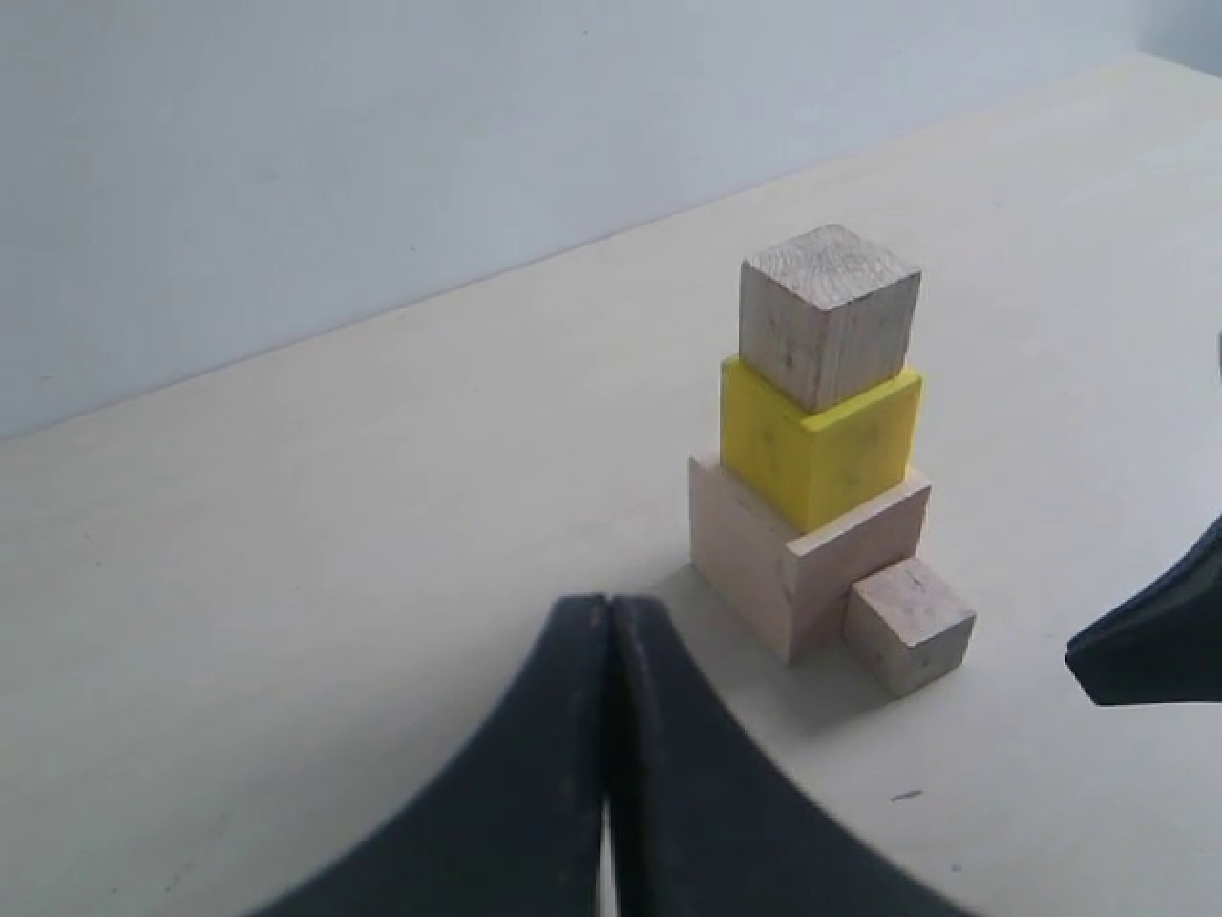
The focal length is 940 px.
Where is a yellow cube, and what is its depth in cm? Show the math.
Location: (816, 467)
Edge pixels: (721, 441), (908, 454)
Size in the image = √((908 − 721)² + (454 − 441)²) = 187 px
True size ≈ 7.5 cm
Depth = focal length × true size ÷ size in the image = 940 × 7.5 ÷ 187 = 37.7 cm
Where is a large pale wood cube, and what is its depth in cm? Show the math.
Location: (825, 297)
Edge pixels: (829, 226), (829, 405)
Size in the image = 405 − 226 = 179 px
True size ≈ 6.7 cm
Depth = focal length × true size ÷ size in the image = 940 × 6.7 ÷ 179 = 35.2 cm
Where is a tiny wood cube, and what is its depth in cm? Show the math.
Location: (909, 625)
Edge pixels: (863, 579), (949, 671)
Size in the image = √((949 − 863)² + (671 − 579)²) = 126 px
True size ≈ 5.4 cm
Depth = focal length × true size ÷ size in the image = 940 × 5.4 ÷ 126 = 40.3 cm
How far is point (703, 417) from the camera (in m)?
0.547
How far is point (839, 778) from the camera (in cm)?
37.7
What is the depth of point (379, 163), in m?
0.575
